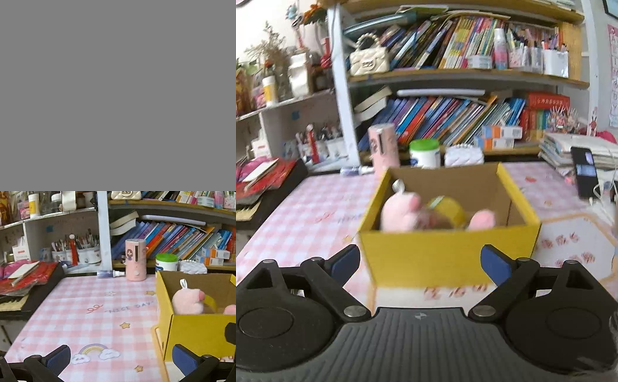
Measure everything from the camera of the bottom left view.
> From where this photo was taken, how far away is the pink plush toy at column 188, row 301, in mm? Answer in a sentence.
Along the camera's viewing axis, the pink plush toy at column 188, row 301 is 307 millimetres out.
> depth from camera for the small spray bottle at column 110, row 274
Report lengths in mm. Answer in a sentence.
From the lens, the small spray bottle at column 110, row 274 is about 719 millimetres away.
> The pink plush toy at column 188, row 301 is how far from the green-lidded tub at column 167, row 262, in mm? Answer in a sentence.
The segment joining the green-lidded tub at column 167, row 262 and the pink plush toy at column 188, row 301 has a length of 356 millimetres.
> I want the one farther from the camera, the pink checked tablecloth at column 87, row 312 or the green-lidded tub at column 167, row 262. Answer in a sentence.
Ranking the pink checked tablecloth at column 87, row 312 and the green-lidded tub at column 167, row 262 by depth, the farther comes out as the green-lidded tub.
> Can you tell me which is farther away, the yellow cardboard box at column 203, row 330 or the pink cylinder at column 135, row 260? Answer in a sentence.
Between the pink cylinder at column 135, row 260 and the yellow cardboard box at column 203, row 330, the one that lies farther from the camera is the pink cylinder.
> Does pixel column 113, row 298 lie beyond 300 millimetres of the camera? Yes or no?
yes
